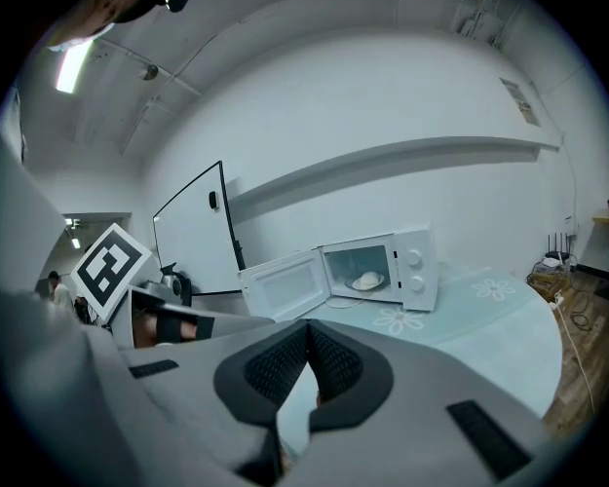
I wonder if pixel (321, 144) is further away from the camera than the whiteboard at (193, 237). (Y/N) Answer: N
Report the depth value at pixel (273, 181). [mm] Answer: 951 millimetres
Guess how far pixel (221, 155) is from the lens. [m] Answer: 1.049 metres
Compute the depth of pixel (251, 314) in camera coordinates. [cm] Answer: 47.2 centimetres
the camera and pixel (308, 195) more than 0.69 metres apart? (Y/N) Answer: Y
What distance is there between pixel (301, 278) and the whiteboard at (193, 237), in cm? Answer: 97.5 centimetres
